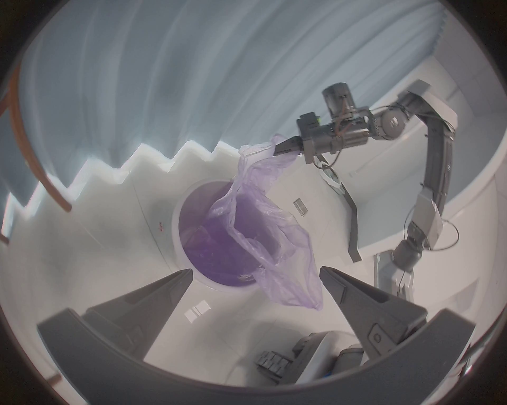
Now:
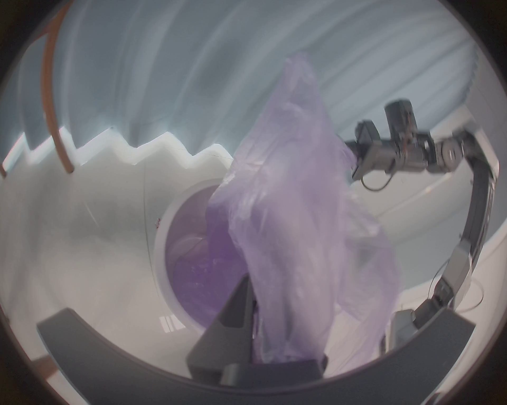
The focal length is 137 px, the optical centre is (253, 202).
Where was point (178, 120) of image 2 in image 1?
[149, 131]
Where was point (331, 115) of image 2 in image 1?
[290, 90]
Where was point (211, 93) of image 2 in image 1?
[173, 100]
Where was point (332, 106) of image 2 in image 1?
[290, 81]
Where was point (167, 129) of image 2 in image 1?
[141, 142]
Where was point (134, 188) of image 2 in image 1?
[130, 204]
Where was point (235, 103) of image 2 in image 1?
[197, 102]
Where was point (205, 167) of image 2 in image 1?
[185, 166]
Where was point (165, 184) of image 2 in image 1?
[155, 191]
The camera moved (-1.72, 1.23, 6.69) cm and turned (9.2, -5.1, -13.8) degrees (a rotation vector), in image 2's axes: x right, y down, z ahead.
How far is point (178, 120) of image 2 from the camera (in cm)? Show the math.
Match in image 1: (149, 131)
Lens distortion: too large to triangulate
Depth ≈ 38.1 cm
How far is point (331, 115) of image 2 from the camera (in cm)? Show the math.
Match in image 1: (290, 90)
Lens distortion: too large to triangulate
Depth ≈ 48.2 cm
